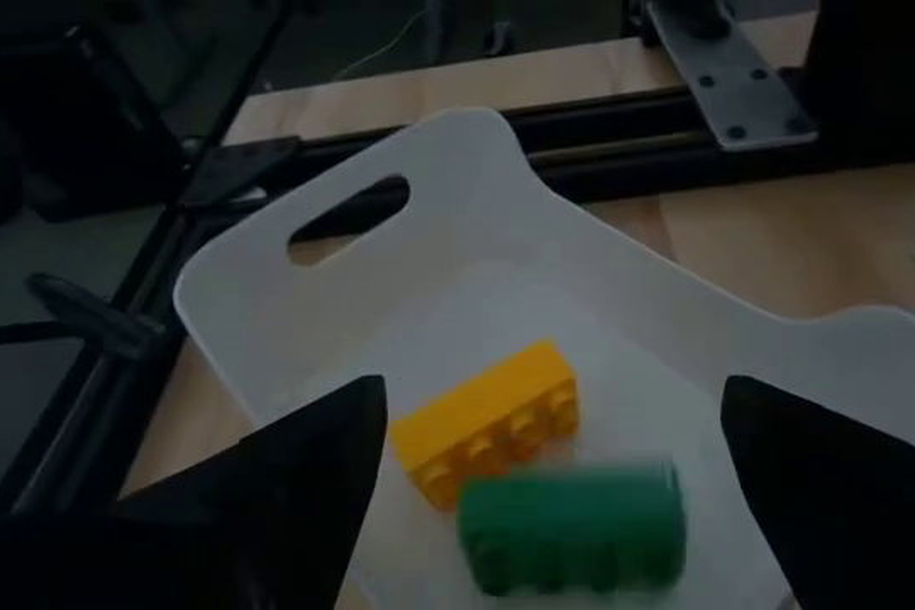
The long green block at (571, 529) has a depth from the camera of 14.1cm.
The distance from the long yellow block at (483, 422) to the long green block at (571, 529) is 4.6cm.
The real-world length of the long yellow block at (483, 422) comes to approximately 6.1cm.
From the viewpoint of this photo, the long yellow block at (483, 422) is 17.4cm away.
